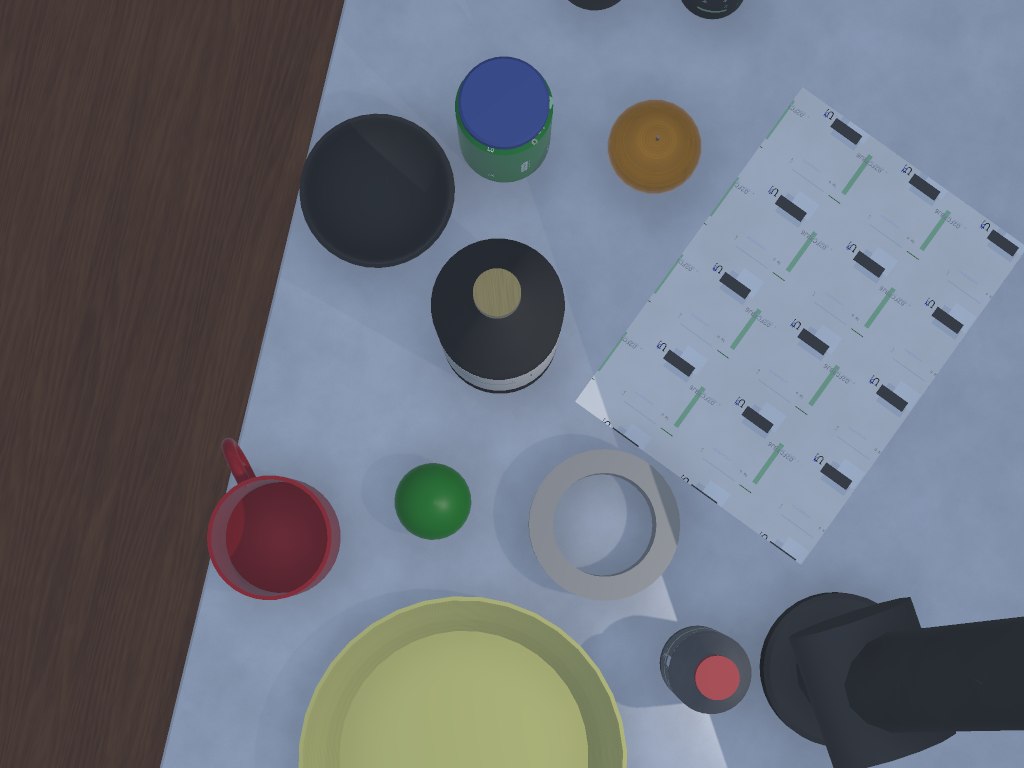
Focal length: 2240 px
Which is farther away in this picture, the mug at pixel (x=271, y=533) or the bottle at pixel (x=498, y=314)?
the mug
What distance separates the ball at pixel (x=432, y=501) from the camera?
163 cm
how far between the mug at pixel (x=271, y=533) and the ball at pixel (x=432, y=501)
14 cm
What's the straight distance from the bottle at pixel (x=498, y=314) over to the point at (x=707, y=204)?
37 cm
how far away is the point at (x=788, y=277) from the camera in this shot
170 cm
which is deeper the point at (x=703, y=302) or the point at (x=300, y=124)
the point at (x=300, y=124)
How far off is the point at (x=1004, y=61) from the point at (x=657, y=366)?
35 cm
